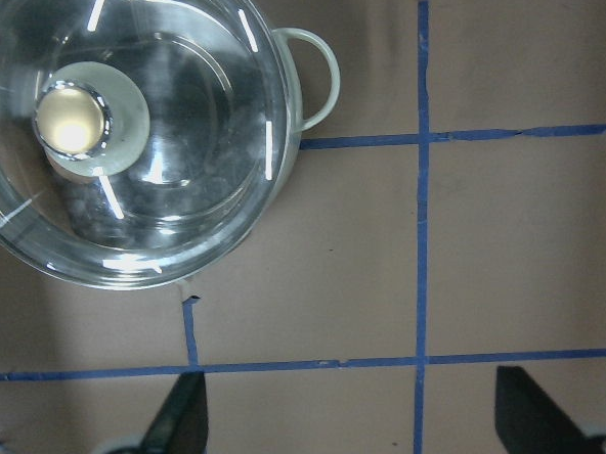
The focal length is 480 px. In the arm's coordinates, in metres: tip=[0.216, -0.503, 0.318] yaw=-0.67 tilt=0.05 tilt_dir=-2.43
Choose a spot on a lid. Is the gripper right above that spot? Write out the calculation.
Lid: at (136, 126)
Spot straight below the gripper: (327, 216)
Error right in the image ≈ -0.116 m
Error up in the image ≈ 0.089 m
Image right, in the arm's axes = (cos(yaw), sin(yaw)) = (cos(-0.67), sin(-0.67)) = (0.784, -0.621)
Image up, in the arm's axes = (-sin(yaw), cos(yaw)) = (0.621, 0.784)
Move = error right × image right + error up × image up = -0.116 × (0.784, -0.621) + 0.089 × (0.621, 0.784) = (-0.036, 0.142) m
New position = tip + move = (0.216, -0.503) + (-0.036, 0.142) = (0.180, -0.361) m
Length of the move = √((-0.036)² + 0.142²) = 0.146 m
Lined up (within 0.02 m)? 0.146 ≥ 0.02, so no
